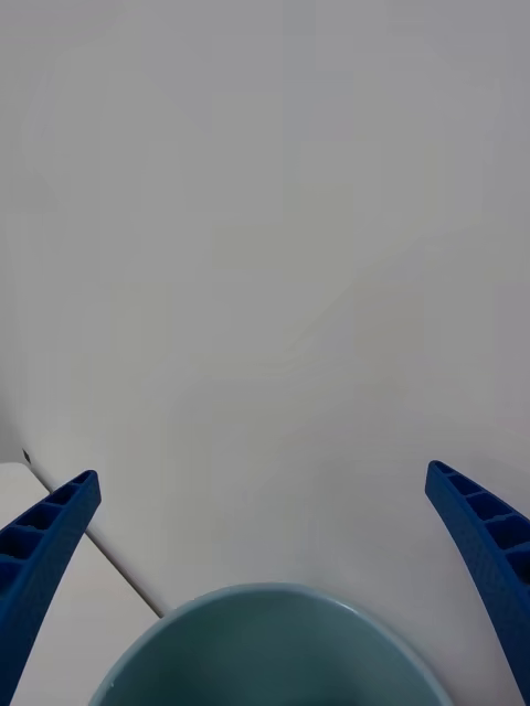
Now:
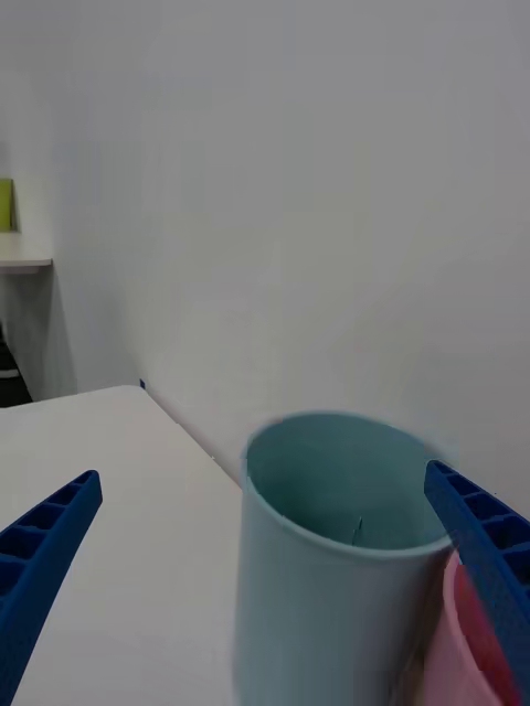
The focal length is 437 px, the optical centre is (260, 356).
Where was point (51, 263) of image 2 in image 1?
out of view
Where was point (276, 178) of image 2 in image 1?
[118, 198]
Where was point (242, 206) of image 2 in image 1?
[84, 239]
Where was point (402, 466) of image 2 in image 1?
[356, 658]
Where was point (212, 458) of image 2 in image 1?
[117, 556]
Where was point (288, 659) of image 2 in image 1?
out of view
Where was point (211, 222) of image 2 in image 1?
[53, 259]
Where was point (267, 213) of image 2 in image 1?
[116, 250]
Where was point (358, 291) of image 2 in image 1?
[256, 378]
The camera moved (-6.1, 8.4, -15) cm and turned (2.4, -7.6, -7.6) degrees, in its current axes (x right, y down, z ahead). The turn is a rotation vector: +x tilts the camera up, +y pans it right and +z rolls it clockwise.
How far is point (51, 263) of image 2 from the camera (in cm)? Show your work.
Match in image 1: out of view, so can't triangulate
Depth ≈ 137.1 cm
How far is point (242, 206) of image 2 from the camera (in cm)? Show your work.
Match in image 1: (84, 239)
Lens distortion: small
Corrected for the turn = (84, 239) rotated by (-2.4, 7.6, 7.6) degrees = (164, 245)
Disparity in x = 164 - 242 = -78 px
Pixels from centre = 164 - 260 = -96 px
Depth = (focal length · move right - pixels from centre · move ahead) / disparity = (437 · (-6.1) - (-96) · (-15)) / (-78) = (-2665.7 - 1440) / (-78) = -4105.7 / (-78) = 52.6 cm
